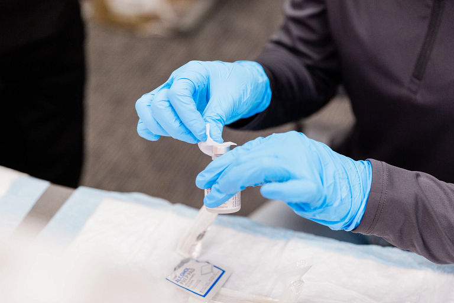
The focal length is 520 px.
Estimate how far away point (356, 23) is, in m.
0.577
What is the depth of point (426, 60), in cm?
53.3
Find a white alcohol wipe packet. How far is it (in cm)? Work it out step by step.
Location: (199, 277)
Edges: (169, 274), (226, 280)
Size in pixels = sqrt((226 - 169)^2 + (280 - 274)^2) = 57 px
Real size: about 5.6 cm
Distance from the camera = focal length * real size / size in pixels = 520 * 5.6 / 57 = 51.1 cm
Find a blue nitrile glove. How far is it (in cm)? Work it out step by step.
Location: (294, 177)
Edges: (208, 164), (369, 190)
Size in pixels = sqrt((369 - 208)^2 + (190 - 164)^2) = 163 px
Real size: about 14.4 cm
Distance from the camera = focal length * real size / size in pixels = 520 * 14.4 / 163 = 45.9 cm
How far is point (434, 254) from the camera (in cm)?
46.1
